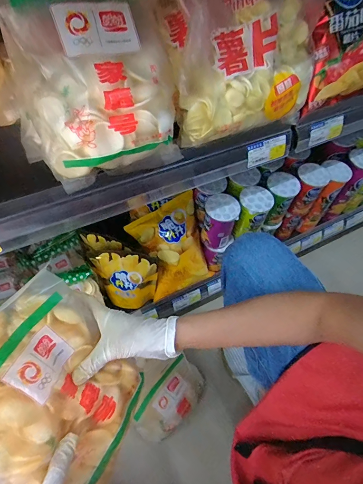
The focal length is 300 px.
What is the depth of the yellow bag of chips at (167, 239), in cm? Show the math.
Edge pixels: (160, 206), (192, 285)
Actual size ~ 18.5 cm
Apparent size = sqrt((192 - 160)**2 + (285 - 206)**2) = 85 px
Distance from the camera = focal length * actual size / apparent size = 300 * 18.5 / 85 = 65.3 cm
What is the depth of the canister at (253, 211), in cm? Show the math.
Edge pixels: (257, 185), (249, 232)
Actual size ~ 10.3 cm
Apparent size = sqrt((257 - 249)**2 + (232 - 185)**2) = 48 px
Distance from the camera = focal length * actual size / apparent size = 300 * 10.3 / 48 = 64.4 cm
